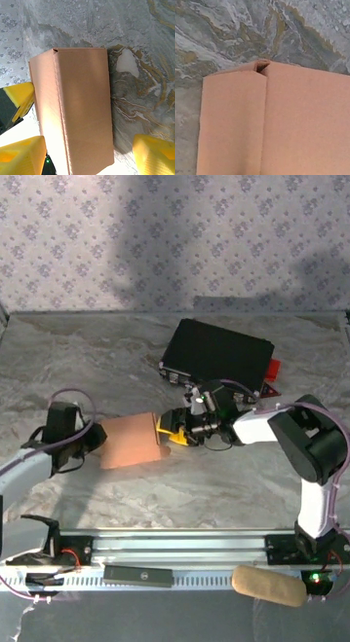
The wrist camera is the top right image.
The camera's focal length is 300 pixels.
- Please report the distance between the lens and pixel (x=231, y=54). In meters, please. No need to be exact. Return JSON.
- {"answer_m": 0.13}
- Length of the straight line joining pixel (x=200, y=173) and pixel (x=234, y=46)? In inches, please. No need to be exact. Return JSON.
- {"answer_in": 2}
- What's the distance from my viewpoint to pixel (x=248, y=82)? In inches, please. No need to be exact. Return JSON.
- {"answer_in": 4}
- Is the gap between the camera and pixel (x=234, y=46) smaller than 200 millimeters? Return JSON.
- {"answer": true}
